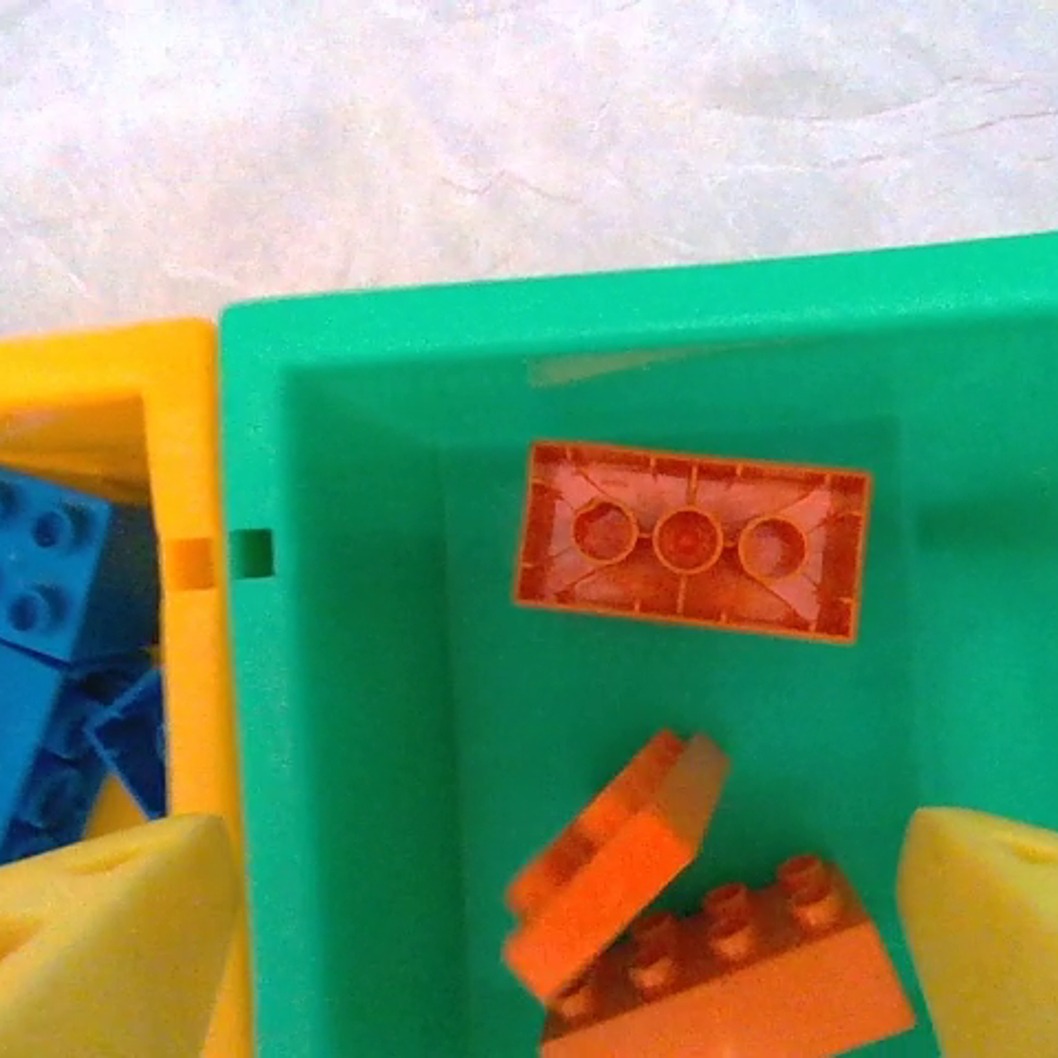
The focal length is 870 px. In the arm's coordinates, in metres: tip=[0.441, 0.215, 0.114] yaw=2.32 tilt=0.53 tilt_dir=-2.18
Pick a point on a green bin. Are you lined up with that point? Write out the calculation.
Green bin: pixel (366, 664)
Spot straight below the gripper: (619, 722)
Error right in the image ≈ -0.037 m
Error up in the image ≈ 0.017 m
Image right, in the arm's axes = (cos(yaw), sin(yaw)) = (cos(2.32), sin(2.32)) = (-0.681, 0.732)
Image up, in the arm's axes = (-sin(yaw), cos(yaw)) = (-0.732, -0.681)
Move = error right * image right + error up * image up = -0.037 * (-0.681, 0.732) + 0.017 * (-0.732, -0.681) = (0.013, -0.039) m
New position = tip + move = (0.441, 0.215) + (0.013, -0.039) = (0.454, 0.176) m
Length of the move = sqrt(0.013^2 + (-0.039)^2) = 0.041 m
Lined up (within 0.02 m)? 0.041 >= 0.02, so no
